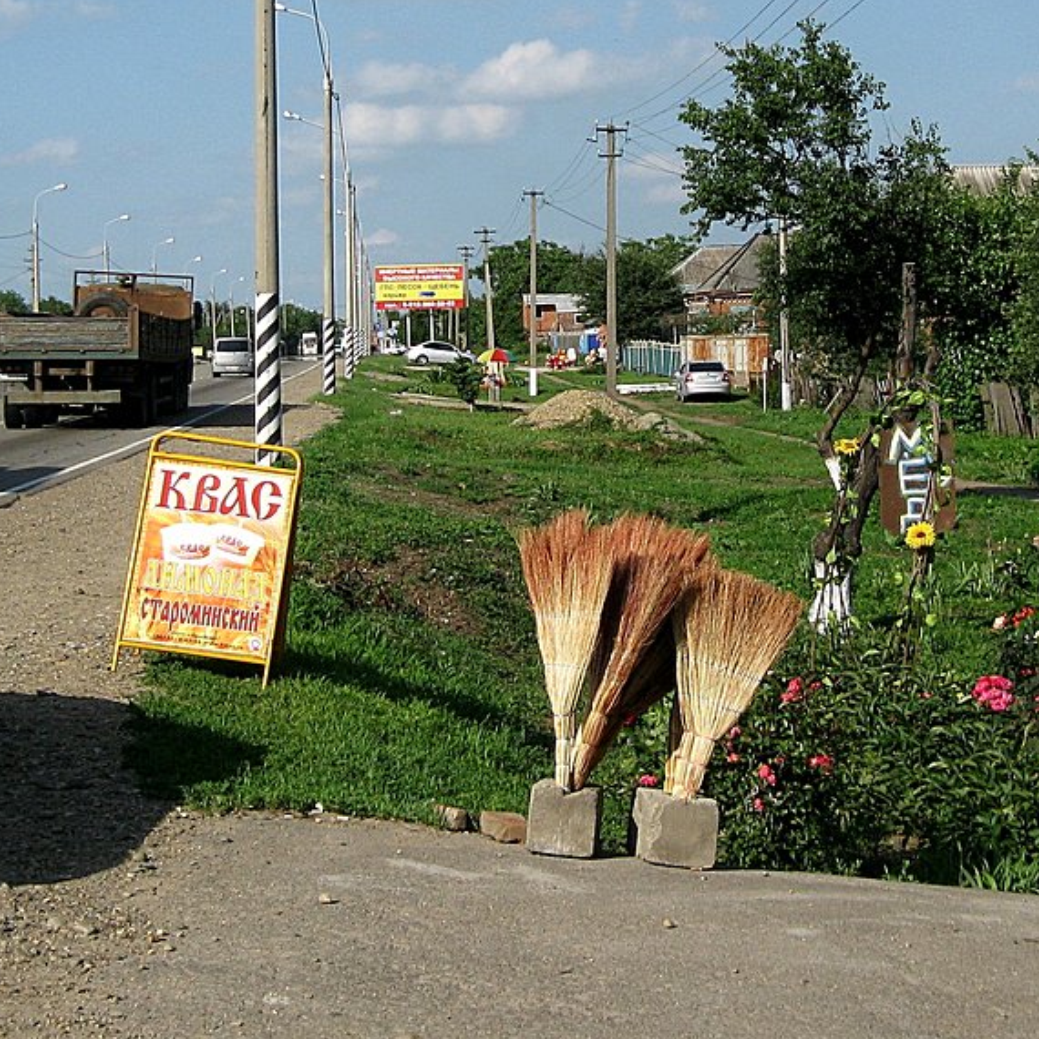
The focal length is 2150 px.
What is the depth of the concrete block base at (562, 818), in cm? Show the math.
Edges: (554, 779), (554, 856)
True size ≈ 26.6 cm
Apparent size = 856 − 779 = 77 px
Depth = focal length × true size / apparent size = 2150 × 26.6 / 77 = 742.7 cm
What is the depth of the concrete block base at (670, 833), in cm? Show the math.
Edges: (634, 828), (718, 828)
True size ≈ 28.9 cm
Apparent size = 718 − 634 = 84 px
Depth = focal length × true size / apparent size = 2150 × 28.9 / 84 = 739.7 cm
